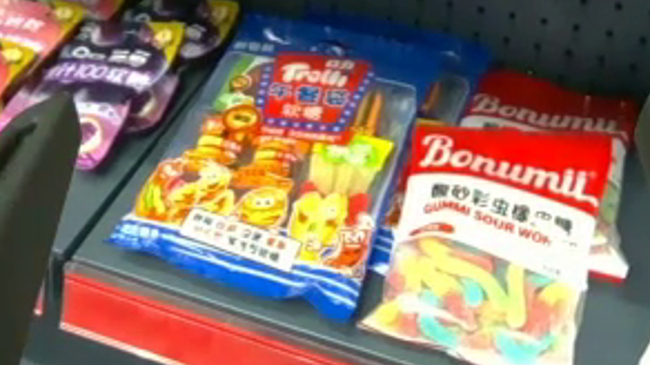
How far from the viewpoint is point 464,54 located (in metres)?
0.583

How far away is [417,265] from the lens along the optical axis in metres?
0.430

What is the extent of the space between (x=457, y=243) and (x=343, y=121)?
120mm

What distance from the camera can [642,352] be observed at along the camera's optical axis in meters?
0.423

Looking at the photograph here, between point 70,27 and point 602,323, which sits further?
point 70,27

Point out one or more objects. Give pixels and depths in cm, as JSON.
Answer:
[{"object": "sweet bags", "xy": [301, 168], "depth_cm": 47.3}]

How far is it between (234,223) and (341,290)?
0.077 meters

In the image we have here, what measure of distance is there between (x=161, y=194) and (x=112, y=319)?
83 millimetres

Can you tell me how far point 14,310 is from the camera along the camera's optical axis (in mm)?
97

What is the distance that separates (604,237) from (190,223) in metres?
0.252

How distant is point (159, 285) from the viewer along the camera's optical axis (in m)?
0.439

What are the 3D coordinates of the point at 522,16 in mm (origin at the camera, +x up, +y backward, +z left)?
(128, -566, -150)

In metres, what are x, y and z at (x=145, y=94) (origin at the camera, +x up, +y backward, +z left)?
(0.067, -0.550, 0.137)

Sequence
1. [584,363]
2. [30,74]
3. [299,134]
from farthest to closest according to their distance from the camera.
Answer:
[30,74], [299,134], [584,363]

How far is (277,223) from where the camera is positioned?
440 mm

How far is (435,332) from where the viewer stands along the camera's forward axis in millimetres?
412

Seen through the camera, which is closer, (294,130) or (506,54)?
(294,130)

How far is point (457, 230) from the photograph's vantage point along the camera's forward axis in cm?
43.4
